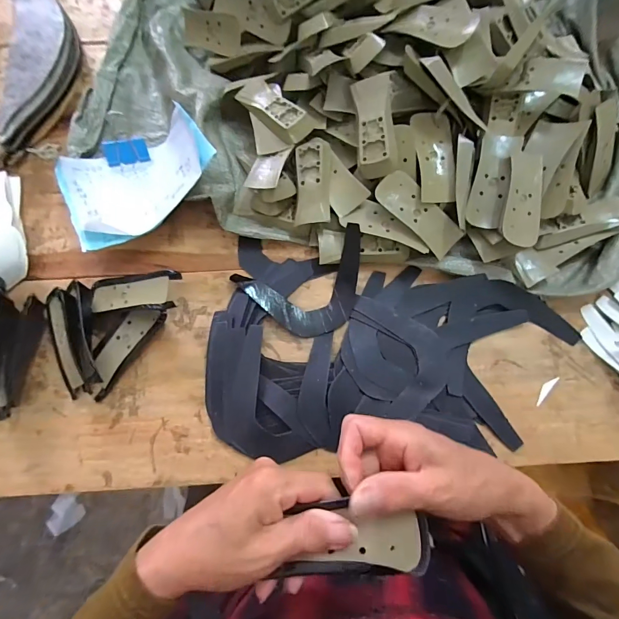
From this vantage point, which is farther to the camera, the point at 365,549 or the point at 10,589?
the point at 10,589

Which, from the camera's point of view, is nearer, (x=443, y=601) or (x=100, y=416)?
(x=443, y=601)

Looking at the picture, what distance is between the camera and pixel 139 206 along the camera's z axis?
43.2 cm

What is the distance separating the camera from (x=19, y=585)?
0.936 meters

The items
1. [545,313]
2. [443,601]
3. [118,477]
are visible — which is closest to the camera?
[443,601]

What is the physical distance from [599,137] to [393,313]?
1.065ft

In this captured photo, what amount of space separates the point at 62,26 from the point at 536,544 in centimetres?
79.3

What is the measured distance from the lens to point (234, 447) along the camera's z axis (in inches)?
14.61

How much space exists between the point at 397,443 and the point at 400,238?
0.237 metres

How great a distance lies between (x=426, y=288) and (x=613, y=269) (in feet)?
0.655

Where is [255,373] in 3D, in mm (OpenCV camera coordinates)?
(-57, 67, 375)

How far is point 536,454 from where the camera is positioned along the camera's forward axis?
37.4 cm

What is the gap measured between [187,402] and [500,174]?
1.402 feet

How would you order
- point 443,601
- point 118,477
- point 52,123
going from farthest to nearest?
point 52,123
point 118,477
point 443,601

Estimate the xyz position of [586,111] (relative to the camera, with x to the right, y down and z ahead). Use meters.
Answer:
(0.311, -0.222, 0.400)

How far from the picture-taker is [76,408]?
0.384m

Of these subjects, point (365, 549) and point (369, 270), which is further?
point (369, 270)

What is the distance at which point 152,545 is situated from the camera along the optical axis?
22.5 centimetres

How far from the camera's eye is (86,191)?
430 mm

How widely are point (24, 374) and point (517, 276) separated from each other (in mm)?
559

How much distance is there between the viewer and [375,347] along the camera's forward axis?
0.396 meters

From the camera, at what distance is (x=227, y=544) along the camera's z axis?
0.210 metres

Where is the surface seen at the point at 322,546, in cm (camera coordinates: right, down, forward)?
(0.8, 14.6, 22.0)
